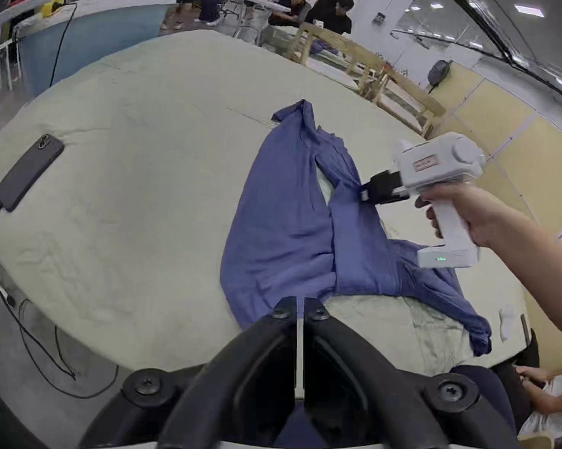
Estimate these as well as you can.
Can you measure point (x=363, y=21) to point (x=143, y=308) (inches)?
276.7 inches

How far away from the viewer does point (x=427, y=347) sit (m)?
0.277 meters

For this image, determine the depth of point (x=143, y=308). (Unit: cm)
19.3 centimeters

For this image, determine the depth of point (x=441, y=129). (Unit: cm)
193.1 centimeters

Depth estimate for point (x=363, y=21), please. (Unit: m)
3.768 meters

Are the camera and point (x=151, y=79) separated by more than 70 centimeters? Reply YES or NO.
NO

